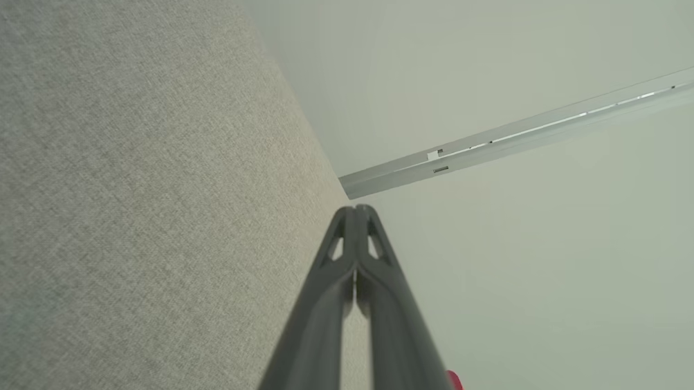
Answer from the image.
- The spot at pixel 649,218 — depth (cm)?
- approximately 71.0 cm
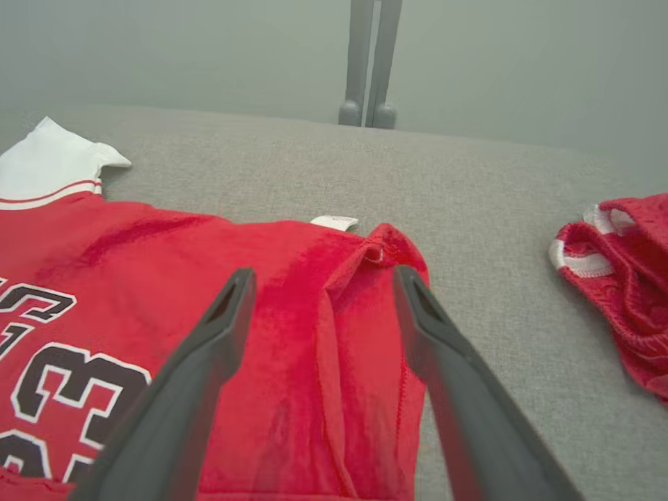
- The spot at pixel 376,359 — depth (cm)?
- approximately 19.2 cm
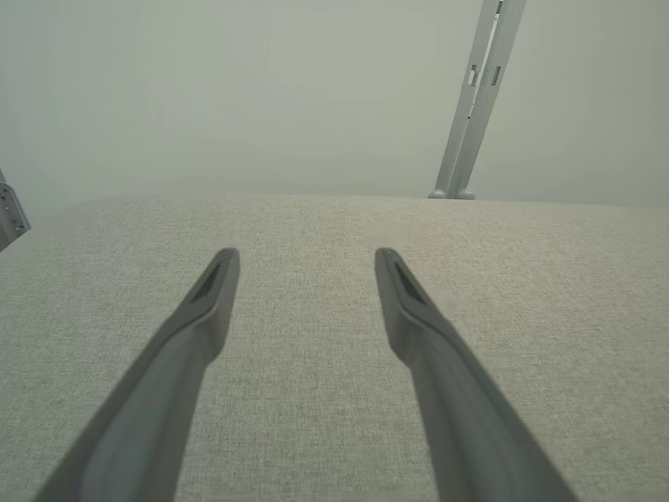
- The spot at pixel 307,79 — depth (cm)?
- approximately 63.6 cm
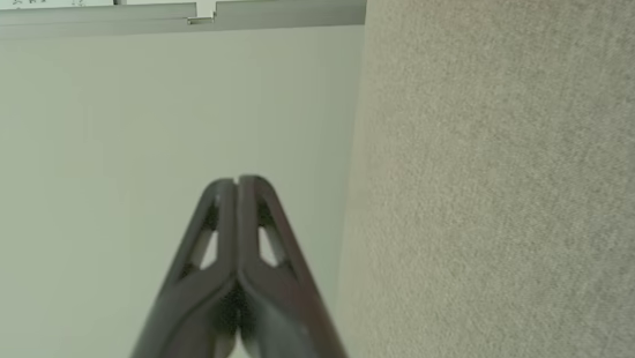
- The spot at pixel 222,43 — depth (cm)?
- approximately 73.6 cm
